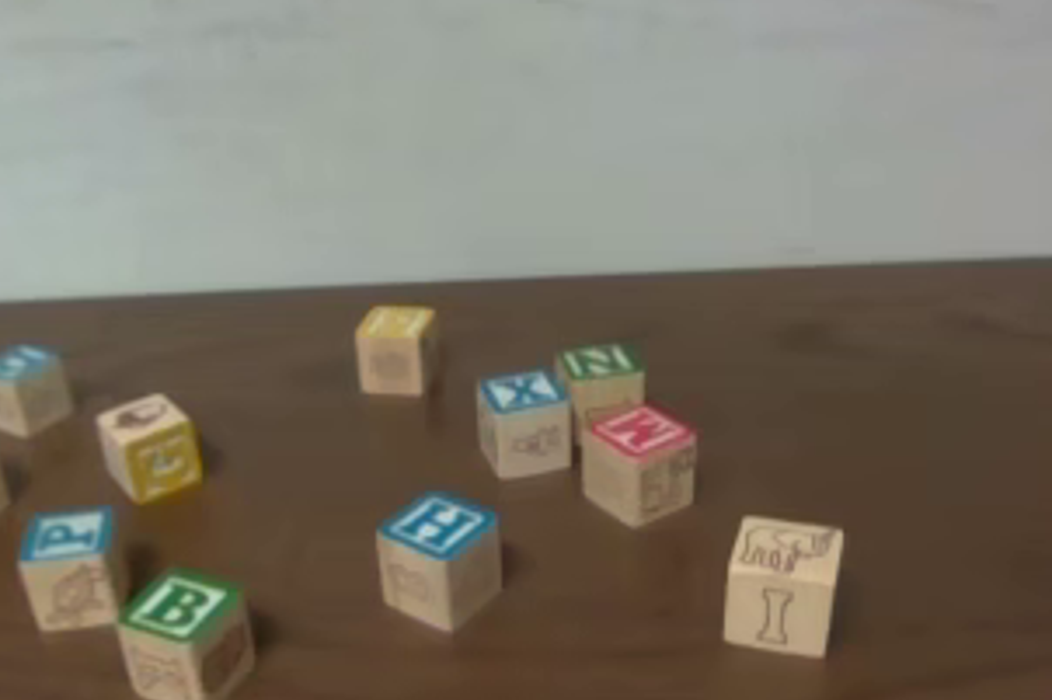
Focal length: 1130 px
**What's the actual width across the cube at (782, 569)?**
1.1 inches

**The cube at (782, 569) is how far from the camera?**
13.0 inches

